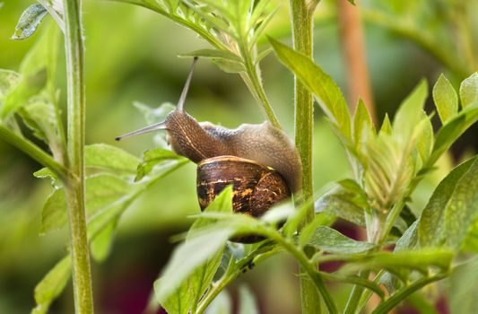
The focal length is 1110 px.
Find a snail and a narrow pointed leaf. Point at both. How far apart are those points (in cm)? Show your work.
Snail: at (234, 158), depth ≈ 37.2 cm
Narrow pointed leaf: at (317, 85), depth ≈ 28.5 cm
Offset in the image plane ≈ 2.9 cm
Depth offset = 37.2 - 28.5 = 8.7 cm
Straight-line distance = sqrt(offset in the image plane^2 + depth offset^2) = sqrt(2.9^2 + 8.7^2) = 9.2 cm
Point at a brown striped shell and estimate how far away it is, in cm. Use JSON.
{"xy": [244, 183], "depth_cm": 36.0}
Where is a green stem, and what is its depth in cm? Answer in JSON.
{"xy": [258, 89], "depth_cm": 31.9}
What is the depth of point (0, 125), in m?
0.286
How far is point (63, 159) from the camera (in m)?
0.294
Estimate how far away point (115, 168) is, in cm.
36.3
